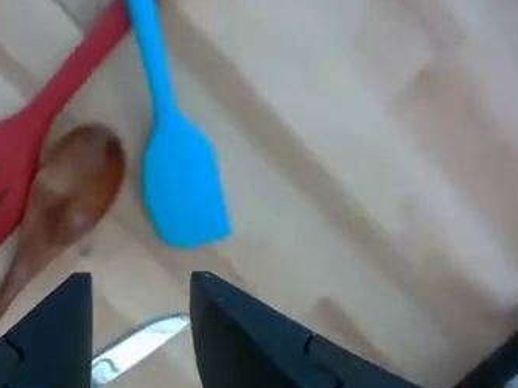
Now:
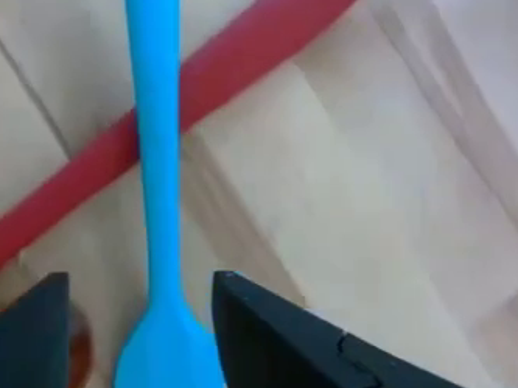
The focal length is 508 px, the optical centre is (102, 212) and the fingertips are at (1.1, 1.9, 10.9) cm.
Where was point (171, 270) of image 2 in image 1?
[167, 94]
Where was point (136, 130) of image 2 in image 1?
[125, 6]
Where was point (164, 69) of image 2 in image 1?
out of view
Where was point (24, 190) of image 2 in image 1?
[57, 63]
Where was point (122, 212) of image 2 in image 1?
[126, 65]
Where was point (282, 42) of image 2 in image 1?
out of view
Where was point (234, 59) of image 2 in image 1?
out of view
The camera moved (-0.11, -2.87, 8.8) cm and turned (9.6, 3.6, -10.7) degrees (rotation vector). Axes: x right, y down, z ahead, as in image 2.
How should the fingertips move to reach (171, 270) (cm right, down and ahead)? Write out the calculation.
Match in image 1: (167, 94)
Lens distortion: small
Corrected for the turn = (167, 94) rotated by (-9.6, -3.6, 10.7) degrees = (146, 192)
Shift in y = 192 - 270 = -78 px
Pixels from centre = 192 - 212 = -20 px
Depth = (focal length * move down - pixels from centre * move ahead) / shift = (508 * (-2.87) - (-20) * 8.8) / (-78) = (-1457.96 - (-176)) / (-78) = -1281.96 / (-78) = 16.4 cm
Right of the camera = (x - centre x) * depth / focal length = (171 - 102) * 16.4 / 508 = 2.2 cm
Down from the camera = (y - centre y) * depth / focal length = (270 - 212) * 16.4 / 508 = 1.9 cm
From the fingertips = (right, down, depth) - fingertips = (2.2, 1.9, 16.4) - (1.1, 1.9, 10.9) = (1.1, 0.0, 5.5) cm
Between the fingers? no
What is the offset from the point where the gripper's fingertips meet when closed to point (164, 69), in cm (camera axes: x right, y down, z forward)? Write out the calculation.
Match in image 1: out of view, so can't triangulate
Estimated depth ≈ 15.2 cm
Right of the camera = (x - centre x) * depth / focal length = (164 - 102) * 15.2 / 508 = 1.9 cm
Down from the camera = (y - centre y) * depth / focal length = (69 - 212) * 15.2 / 508 = -4.3 cm
From the fingertips = (right, down, depth) - fingertips = (1.9, -4.3, 15.2) - (1.1, 1.9, 10.9) = (0.8, -6.2, 4.3) cm
Between the fingers? no
